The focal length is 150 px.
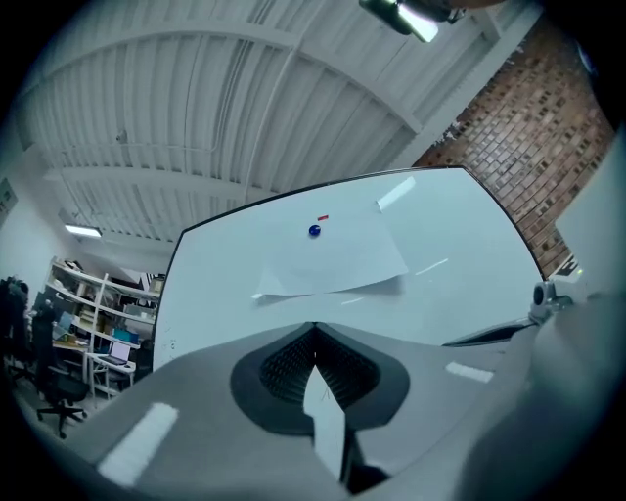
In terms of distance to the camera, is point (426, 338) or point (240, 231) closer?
point (426, 338)

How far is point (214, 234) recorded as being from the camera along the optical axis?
0.436 metres

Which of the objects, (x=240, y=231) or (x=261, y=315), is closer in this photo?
(x=261, y=315)

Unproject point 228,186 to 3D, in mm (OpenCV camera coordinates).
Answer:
(-977, -721, 1478)

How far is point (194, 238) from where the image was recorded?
1.507 ft

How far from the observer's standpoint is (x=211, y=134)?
102.2 centimetres

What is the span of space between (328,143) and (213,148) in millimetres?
1173

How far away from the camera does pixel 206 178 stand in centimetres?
136.5

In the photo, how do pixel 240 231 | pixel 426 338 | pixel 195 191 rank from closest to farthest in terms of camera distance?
pixel 426 338
pixel 240 231
pixel 195 191

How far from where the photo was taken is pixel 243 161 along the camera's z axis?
1373 millimetres

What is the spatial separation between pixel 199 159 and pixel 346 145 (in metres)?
1.590

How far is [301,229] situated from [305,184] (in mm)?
1574

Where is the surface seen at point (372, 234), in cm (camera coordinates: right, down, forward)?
(13.0, -3.3, 31.3)

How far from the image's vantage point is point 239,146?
122.1cm

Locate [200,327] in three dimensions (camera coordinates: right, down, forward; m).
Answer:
(-0.276, 0.191, 0.281)

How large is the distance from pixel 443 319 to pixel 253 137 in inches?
69.59

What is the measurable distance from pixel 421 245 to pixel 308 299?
262 mm

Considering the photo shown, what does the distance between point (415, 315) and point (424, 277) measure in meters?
0.077

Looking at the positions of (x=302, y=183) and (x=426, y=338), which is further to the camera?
(x=302, y=183)

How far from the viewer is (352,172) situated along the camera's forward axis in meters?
1.650

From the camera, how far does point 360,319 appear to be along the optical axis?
23.4 centimetres

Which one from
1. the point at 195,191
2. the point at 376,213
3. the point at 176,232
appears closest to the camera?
the point at 376,213

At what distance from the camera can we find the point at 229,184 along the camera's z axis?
1.490 m
